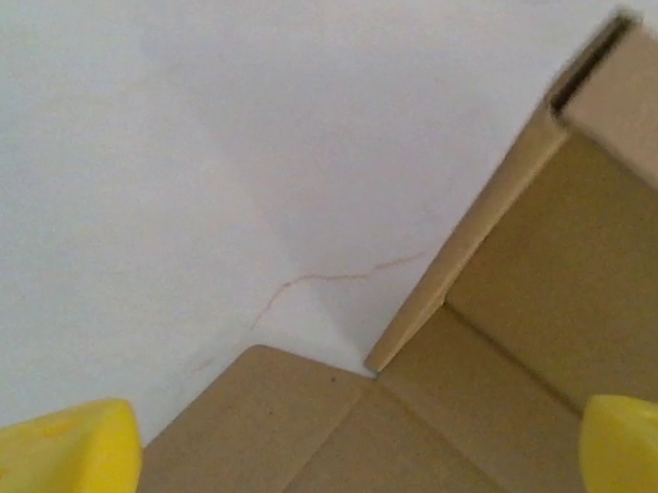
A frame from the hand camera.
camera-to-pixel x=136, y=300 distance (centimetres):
24.9
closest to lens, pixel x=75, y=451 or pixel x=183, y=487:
pixel x=75, y=451
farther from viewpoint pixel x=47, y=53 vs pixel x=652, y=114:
pixel x=47, y=53
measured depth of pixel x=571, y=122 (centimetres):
11.9
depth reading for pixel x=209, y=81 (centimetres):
31.9
